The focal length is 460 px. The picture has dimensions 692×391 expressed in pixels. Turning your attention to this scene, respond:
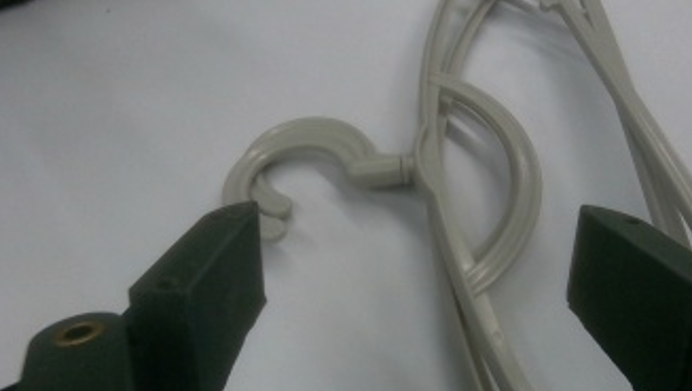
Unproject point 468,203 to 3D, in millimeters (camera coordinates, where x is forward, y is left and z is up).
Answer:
(210, -57, -4)

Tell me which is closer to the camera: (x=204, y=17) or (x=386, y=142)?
(x=386, y=142)

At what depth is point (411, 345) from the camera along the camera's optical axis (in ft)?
0.57

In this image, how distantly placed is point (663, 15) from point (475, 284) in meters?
0.25

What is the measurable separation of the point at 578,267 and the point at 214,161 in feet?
0.59

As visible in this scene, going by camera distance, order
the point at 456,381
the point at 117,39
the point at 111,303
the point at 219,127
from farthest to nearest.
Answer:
1. the point at 117,39
2. the point at 219,127
3. the point at 111,303
4. the point at 456,381

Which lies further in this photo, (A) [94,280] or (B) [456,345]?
(A) [94,280]

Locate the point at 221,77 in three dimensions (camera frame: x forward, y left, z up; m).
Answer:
(0.268, 0.071, 0.068)

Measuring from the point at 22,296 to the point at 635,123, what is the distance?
0.27 metres

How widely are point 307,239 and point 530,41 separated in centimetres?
19.3

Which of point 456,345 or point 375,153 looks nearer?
point 456,345

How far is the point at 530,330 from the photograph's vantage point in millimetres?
173

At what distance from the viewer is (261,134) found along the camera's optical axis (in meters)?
0.24

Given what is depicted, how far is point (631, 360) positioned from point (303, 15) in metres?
0.28

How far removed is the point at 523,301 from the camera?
0.18 meters

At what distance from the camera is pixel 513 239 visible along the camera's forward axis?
0.622 feet

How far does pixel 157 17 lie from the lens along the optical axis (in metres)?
0.30

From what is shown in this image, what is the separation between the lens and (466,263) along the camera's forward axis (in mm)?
181

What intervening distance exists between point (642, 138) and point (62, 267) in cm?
25.7

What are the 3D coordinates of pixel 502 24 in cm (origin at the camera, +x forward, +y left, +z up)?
(29.2, -10.2, 11.1)

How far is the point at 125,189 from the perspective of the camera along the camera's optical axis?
0.729 ft

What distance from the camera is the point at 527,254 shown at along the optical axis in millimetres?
193

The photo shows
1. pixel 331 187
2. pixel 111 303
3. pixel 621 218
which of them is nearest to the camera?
pixel 621 218
